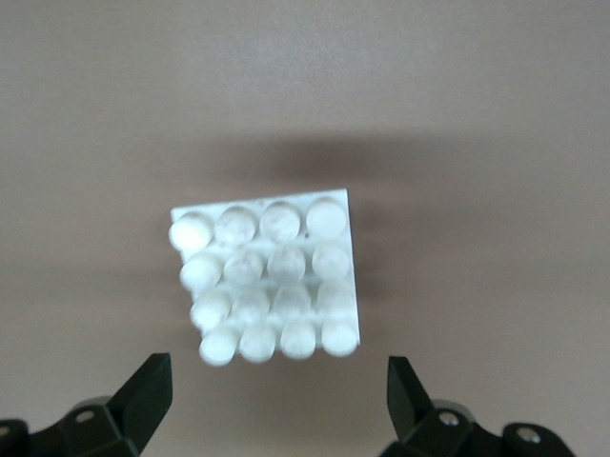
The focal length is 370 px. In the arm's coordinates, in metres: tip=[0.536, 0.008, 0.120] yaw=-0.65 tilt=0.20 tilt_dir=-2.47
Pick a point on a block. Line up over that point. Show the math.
Block: at (268, 276)
Where the gripper would land: (298, 267)
Error right in the image ≈ -0.024 m
Error up in the image ≈ -0.010 m
Image right, in the arm's axes = (cos(yaw), sin(yaw)) = (cos(-0.65), sin(-0.65)) = (0.796, -0.605)
Image up, in the arm's axes = (-sin(yaw), cos(yaw)) = (0.605, 0.796)
Move = error right × image right + error up × image up = -0.024 × (0.796, -0.605) + (-0.010) × (0.605, 0.796) = (-0.025, 0.007) m
Goal = tip + move = (0.536, 0.008) + (-0.025, 0.007) = (0.511, 0.015) m
Distance to move = √((-0.025)² + 0.007²) = 0.026 m
Lined up before moving (within 0.02 m)? 0.026 ≥ 0.02, so no
